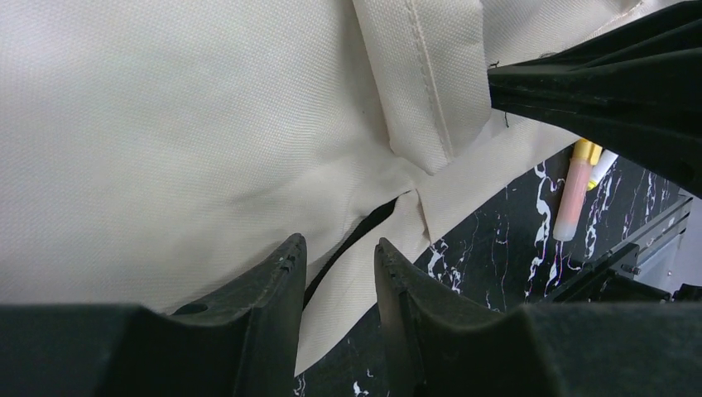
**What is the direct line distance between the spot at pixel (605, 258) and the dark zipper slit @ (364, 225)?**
40.2cm.

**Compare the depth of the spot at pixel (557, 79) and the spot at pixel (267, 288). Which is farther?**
The spot at pixel (557, 79).

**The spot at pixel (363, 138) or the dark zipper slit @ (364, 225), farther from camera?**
The dark zipper slit @ (364, 225).

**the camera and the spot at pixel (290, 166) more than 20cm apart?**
No.

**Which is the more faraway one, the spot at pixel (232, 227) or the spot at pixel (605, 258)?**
The spot at pixel (605, 258).

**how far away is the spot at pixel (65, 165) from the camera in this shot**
9.7cm.

